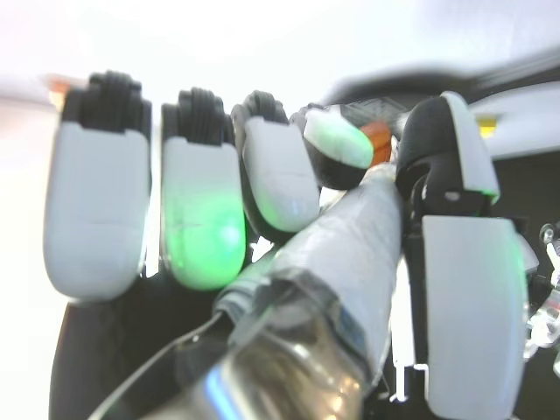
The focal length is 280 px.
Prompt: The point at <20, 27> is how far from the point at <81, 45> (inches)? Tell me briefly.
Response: Roughly 1.2 inches in a straight line.

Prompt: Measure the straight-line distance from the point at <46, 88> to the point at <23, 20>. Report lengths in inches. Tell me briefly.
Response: About 3.2 inches.

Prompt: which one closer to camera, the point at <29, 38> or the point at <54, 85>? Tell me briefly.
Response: The point at <29, 38> is nearer.

